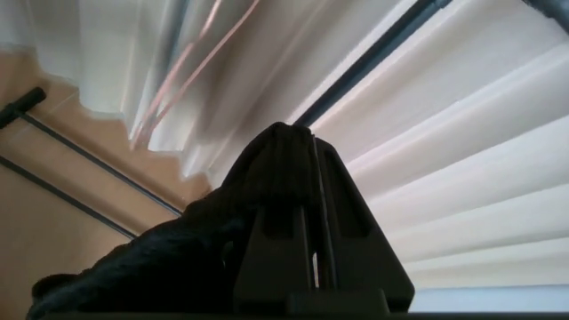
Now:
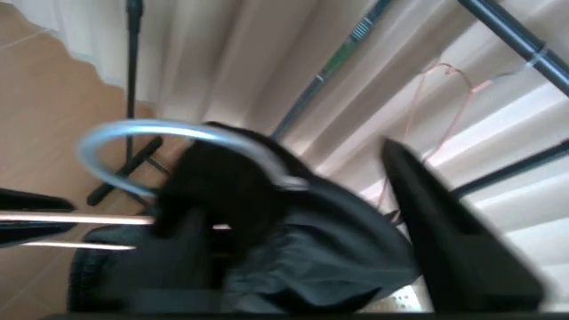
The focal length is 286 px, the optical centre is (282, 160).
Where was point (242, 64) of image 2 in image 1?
out of view
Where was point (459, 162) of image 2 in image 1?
[371, 86]
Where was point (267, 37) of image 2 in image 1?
out of view
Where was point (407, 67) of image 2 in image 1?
out of view
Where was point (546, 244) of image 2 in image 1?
[468, 180]
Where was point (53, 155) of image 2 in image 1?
out of view
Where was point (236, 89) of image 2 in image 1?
[112, 12]
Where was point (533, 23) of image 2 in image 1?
out of view
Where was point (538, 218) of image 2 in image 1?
[458, 148]
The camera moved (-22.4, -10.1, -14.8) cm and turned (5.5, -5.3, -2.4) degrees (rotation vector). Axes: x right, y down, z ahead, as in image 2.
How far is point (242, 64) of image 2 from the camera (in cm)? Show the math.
Match in image 1: out of view, so can't triangulate
Depth ≈ 91.3 cm
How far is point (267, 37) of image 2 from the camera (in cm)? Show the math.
Match in image 1: out of view, so can't triangulate
Depth ≈ 82.4 cm
